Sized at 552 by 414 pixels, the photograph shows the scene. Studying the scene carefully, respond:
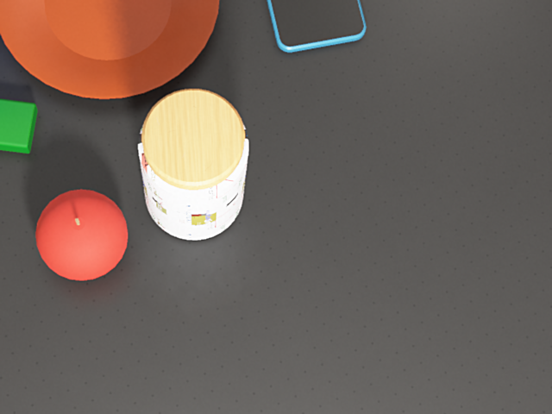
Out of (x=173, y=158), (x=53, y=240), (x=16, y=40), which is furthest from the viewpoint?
(x=16, y=40)

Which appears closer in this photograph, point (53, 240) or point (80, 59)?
point (53, 240)

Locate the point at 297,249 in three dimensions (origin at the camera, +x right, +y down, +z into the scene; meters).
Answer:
(0.017, 0.034, 1.006)

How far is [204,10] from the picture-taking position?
3.417 feet

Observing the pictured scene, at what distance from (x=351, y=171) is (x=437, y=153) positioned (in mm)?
73

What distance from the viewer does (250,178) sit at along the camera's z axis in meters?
1.020

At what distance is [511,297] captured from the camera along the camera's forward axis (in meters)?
1.005

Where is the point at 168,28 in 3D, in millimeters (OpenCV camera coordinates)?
(-88, -146, 1047)

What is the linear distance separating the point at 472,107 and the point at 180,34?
0.807ft

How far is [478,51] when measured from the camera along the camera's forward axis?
3.488 ft

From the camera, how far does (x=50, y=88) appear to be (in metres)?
1.032

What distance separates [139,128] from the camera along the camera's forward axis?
1.027 meters

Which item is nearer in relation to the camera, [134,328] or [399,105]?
[134,328]

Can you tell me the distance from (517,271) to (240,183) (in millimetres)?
244

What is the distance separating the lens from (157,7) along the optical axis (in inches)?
41.47

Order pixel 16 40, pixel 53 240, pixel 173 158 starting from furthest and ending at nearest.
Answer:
1. pixel 16 40
2. pixel 53 240
3. pixel 173 158

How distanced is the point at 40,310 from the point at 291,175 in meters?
0.224

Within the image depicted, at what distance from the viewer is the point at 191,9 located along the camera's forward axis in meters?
1.046

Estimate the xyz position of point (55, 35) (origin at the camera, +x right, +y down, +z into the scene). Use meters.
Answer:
(-0.180, -0.140, 1.041)

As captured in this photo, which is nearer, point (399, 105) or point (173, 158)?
point (173, 158)

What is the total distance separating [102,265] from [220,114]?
15.3cm

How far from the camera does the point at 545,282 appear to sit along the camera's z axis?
1010mm

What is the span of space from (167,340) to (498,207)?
285 mm
